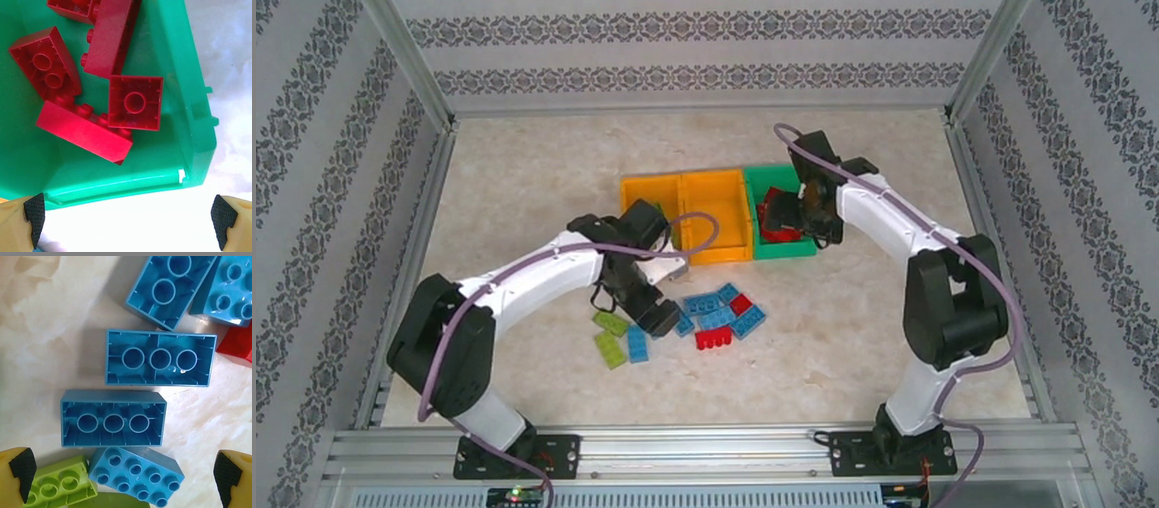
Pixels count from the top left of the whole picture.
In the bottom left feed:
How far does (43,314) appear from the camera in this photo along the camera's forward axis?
12.6cm

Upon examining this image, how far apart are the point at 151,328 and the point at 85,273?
0.052 meters

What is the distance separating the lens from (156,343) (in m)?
0.124

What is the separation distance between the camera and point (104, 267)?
0.406 ft

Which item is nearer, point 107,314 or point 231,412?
point 107,314

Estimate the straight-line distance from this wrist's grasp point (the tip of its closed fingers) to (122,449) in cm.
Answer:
4.4

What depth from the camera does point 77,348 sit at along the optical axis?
13.4cm

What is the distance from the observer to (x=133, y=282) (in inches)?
5.04

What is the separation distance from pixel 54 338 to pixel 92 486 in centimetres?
10.7

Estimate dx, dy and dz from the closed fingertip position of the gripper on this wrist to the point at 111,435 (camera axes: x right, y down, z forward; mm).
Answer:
(-9, 0, 42)

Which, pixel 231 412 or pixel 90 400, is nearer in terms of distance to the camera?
pixel 90 400

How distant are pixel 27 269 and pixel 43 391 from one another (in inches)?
2.95

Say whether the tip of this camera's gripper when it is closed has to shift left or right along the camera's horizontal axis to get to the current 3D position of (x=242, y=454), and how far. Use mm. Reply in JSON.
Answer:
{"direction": "right", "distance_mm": 49}

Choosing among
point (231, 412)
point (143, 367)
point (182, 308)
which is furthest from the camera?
point (231, 412)

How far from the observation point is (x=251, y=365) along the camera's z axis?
0.126 meters

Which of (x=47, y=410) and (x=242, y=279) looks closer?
(x=242, y=279)

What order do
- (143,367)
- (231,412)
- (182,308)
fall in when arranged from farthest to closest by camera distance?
(231,412)
(143,367)
(182,308)

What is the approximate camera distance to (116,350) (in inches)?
5.01

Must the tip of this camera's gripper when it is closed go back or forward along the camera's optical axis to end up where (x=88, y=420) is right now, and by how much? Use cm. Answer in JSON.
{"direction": "forward", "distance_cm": 3.8}

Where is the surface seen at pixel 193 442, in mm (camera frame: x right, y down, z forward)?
(54, 49, 165)

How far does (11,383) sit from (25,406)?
0.70 inches

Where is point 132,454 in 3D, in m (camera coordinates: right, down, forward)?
(0.004, 0.048, 0.138)

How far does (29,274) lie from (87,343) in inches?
2.05

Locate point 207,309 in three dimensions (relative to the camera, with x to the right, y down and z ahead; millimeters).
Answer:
(47, -42, 120)

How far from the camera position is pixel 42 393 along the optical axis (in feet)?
0.457

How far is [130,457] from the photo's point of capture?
140 mm

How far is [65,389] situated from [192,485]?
134 mm
